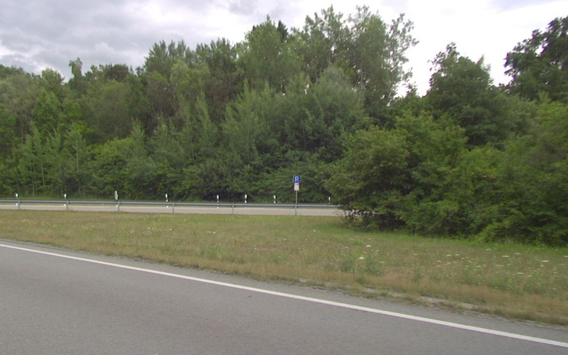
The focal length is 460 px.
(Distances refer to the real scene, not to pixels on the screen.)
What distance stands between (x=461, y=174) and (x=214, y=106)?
141 ft

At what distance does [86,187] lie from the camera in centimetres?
5367

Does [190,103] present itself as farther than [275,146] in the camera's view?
Yes

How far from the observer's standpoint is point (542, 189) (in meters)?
16.6

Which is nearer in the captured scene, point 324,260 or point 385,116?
point 324,260

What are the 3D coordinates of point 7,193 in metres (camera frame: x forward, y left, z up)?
(57.79, 36.89, -2.00)

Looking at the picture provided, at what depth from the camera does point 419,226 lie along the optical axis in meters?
18.4

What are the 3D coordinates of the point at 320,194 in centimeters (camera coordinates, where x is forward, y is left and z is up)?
(4247, -316, -150)

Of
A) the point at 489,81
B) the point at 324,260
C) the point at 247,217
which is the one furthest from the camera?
the point at 489,81

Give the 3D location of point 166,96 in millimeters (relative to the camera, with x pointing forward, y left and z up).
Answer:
(65063, 16968, 11343)

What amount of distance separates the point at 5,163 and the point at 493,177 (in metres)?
71.4

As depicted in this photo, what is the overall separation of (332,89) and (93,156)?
3166cm

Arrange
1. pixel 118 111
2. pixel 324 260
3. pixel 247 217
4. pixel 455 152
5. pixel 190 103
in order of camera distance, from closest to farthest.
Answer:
pixel 324 260 < pixel 455 152 < pixel 247 217 < pixel 190 103 < pixel 118 111

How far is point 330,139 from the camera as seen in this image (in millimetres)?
45077

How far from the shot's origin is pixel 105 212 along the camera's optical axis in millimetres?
32910

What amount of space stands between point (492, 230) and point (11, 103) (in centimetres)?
7054

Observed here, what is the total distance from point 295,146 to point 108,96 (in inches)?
1237

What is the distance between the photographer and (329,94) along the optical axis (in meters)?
48.6

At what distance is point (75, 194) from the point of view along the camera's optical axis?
55.0m

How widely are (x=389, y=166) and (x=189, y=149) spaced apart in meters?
33.8

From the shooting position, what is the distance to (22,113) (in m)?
66.2

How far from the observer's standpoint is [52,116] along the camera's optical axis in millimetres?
63812

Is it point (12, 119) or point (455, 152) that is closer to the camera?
point (455, 152)
